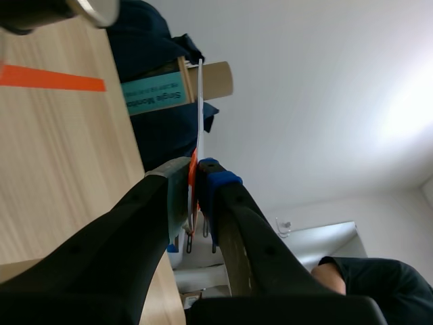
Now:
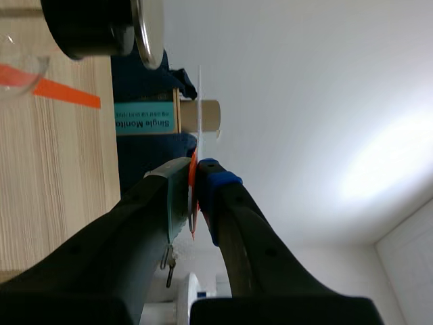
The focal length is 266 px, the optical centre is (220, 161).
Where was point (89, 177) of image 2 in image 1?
[107, 161]
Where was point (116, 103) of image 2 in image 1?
[123, 83]
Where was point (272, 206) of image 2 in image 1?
[305, 163]
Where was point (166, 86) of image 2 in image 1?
[170, 56]
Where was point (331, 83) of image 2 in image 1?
[354, 19]
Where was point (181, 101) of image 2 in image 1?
[189, 69]
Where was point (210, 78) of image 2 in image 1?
[219, 39]
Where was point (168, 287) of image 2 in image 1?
[214, 253]
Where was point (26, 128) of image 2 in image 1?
[30, 123]
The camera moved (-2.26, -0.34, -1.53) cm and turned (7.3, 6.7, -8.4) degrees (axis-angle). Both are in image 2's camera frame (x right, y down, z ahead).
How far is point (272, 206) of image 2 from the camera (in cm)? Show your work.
In image 1: (305, 163)
Lens distortion: small
Corrected for the turn = (305, 163) rotated by (-7.3, -6.7, 8.4) degrees = (269, 206)
Shift in x = 269 - 272 = -3 px, too small to triangulate
Estimated depth ≈ 183.0 cm
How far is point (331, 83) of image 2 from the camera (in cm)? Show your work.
In image 1: (354, 19)
Lens distortion: small
Corrected for the turn = (354, 19) rotated by (-7.3, -6.7, 8.4) degrees = (326, 82)
Shift in x = 326 - 331 = -5 px, too small to triangulate
Estimated depth ≈ 106.1 cm
